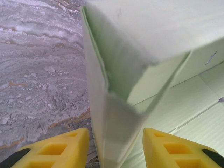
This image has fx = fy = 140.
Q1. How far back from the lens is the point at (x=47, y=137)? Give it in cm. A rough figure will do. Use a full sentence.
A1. The distance between the lens and the point at (x=47, y=137) is 11 centimeters.

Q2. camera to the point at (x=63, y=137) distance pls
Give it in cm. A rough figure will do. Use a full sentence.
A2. In this image, the depth of the point at (x=63, y=137) is roughly 8 centimeters.

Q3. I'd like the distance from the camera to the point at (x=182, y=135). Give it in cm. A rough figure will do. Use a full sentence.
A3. From the viewpoint of this photo, the point at (x=182, y=135) is 13 centimeters away.

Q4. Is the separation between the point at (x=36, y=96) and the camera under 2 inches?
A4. no

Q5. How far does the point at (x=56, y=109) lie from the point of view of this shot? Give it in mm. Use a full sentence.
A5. Relative to the camera, the point at (x=56, y=109) sits at a depth of 121 millimeters.

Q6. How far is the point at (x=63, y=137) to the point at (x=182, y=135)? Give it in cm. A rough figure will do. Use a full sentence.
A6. The point at (x=63, y=137) and the point at (x=182, y=135) are 11 centimeters apart.

